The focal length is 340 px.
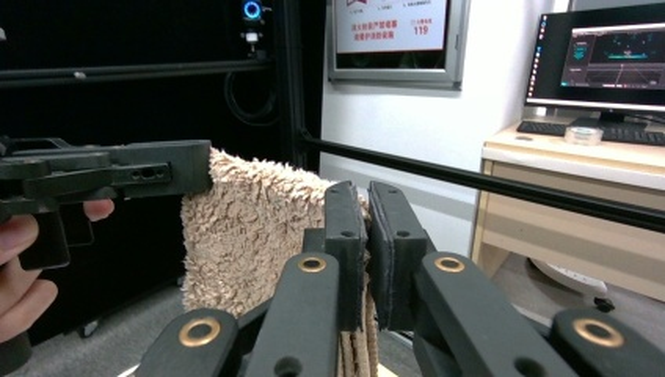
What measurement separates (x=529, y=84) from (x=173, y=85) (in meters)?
1.417

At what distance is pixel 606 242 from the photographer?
1.088 meters

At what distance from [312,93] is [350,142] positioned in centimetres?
32.8

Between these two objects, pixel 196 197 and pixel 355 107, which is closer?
pixel 196 197

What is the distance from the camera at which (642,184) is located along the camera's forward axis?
0.940 meters

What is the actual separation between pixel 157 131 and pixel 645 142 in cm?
165.4

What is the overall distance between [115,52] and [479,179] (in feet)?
3.795

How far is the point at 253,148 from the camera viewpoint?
1527mm

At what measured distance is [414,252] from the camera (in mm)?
78

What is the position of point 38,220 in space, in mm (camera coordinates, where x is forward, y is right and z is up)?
(145, -126, -14)

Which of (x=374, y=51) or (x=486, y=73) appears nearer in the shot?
(x=486, y=73)

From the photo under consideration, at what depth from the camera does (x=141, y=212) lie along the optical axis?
1400mm

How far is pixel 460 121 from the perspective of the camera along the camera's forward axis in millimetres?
1242

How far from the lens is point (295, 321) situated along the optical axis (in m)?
0.054

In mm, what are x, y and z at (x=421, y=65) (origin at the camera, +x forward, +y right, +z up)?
(1257, 330, 455)

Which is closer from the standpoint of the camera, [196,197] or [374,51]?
[196,197]

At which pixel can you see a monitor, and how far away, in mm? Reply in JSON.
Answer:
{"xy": [603, 51], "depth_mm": 1237}

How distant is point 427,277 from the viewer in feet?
0.224

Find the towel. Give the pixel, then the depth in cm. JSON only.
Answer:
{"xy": [251, 236], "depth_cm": 17.0}
